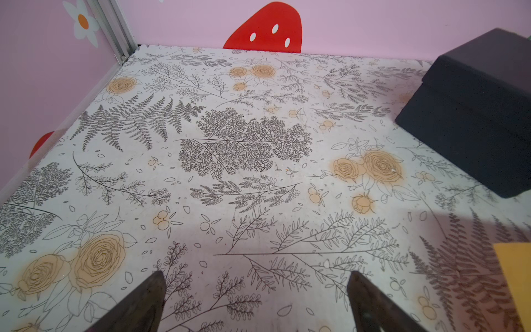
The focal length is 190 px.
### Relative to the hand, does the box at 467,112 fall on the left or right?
Confirmed: right.

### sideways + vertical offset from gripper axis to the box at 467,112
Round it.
You'd move 0.21 metres right and 0.06 metres up.

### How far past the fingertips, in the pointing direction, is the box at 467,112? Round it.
0.12 metres in the pointing direction.

